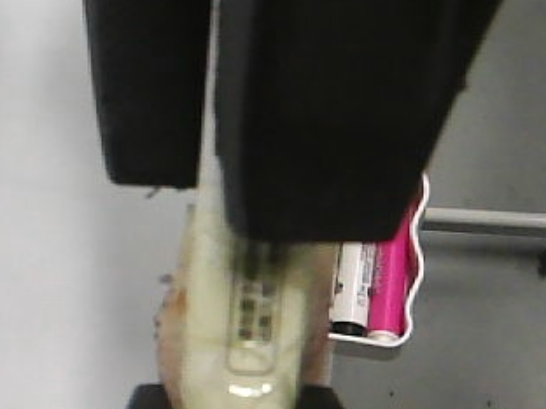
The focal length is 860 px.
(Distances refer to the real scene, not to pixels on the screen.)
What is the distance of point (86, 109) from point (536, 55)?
3.641ft

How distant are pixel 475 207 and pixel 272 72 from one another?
1.091m

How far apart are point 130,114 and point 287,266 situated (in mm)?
41

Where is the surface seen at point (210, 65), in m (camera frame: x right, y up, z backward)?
(-0.009, 0.020, -0.121)

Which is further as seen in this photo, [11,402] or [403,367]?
[403,367]

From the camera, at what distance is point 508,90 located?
3.989 feet

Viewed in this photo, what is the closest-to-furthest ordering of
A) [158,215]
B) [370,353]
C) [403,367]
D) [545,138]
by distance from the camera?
[158,215]
[370,353]
[403,367]
[545,138]

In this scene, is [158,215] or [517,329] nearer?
[158,215]

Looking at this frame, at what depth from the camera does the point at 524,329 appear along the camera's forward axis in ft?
3.453

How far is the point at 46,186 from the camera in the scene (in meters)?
0.212

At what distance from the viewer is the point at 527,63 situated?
4.041ft

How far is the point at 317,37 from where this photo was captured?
0.084m

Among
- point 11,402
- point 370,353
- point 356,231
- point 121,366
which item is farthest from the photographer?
point 370,353

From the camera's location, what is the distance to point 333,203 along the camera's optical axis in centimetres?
9.5

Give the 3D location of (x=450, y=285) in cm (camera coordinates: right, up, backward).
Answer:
(22.1, -10.2, -108.8)

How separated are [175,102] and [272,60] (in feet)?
0.147

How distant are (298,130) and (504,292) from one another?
3.389ft

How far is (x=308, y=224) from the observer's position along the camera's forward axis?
0.315 feet

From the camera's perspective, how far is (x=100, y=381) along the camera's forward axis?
21.3 cm

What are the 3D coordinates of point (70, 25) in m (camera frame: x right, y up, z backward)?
(-0.054, 0.048, -0.227)

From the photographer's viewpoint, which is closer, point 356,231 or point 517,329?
point 356,231

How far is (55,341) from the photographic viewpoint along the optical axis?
20.5 centimetres

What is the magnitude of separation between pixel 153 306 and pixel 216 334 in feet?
0.445
